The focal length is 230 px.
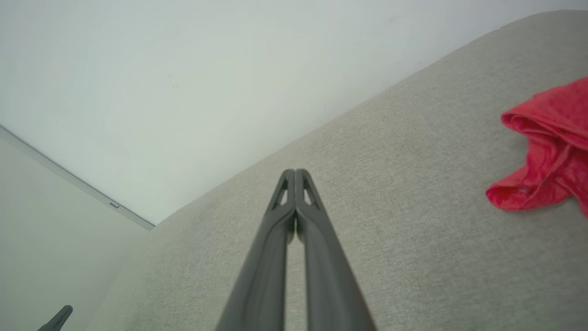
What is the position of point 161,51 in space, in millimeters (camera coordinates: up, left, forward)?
(293, 346, 578)

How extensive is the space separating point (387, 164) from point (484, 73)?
0.589 feet

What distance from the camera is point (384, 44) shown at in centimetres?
51.8

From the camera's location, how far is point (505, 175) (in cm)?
17.9

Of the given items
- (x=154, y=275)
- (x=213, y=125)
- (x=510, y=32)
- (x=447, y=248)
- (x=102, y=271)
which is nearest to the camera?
(x=447, y=248)

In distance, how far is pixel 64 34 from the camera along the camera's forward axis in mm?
570

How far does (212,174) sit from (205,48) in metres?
0.41

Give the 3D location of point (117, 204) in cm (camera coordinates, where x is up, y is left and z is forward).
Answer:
(-18.2, 78.1, 97.8)

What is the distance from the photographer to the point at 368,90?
582mm

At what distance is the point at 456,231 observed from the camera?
174 mm

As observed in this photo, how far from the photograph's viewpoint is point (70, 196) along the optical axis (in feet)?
2.87

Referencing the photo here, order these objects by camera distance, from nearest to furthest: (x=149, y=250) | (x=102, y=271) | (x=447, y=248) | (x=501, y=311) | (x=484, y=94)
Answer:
1. (x=501, y=311)
2. (x=447, y=248)
3. (x=484, y=94)
4. (x=149, y=250)
5. (x=102, y=271)

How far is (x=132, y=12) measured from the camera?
53.1cm

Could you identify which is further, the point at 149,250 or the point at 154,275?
the point at 149,250

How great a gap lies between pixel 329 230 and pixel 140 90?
770 mm

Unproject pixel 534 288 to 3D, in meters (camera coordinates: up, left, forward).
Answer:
(-0.077, -0.149, 0.128)

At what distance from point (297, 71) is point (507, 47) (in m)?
0.41

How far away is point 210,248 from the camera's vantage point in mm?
371

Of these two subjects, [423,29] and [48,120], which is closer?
[423,29]

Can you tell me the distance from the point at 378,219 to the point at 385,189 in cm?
3.7

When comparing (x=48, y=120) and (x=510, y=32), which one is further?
(x=48, y=120)

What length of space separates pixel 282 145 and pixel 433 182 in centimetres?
52.4

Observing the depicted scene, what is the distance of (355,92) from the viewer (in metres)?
0.59
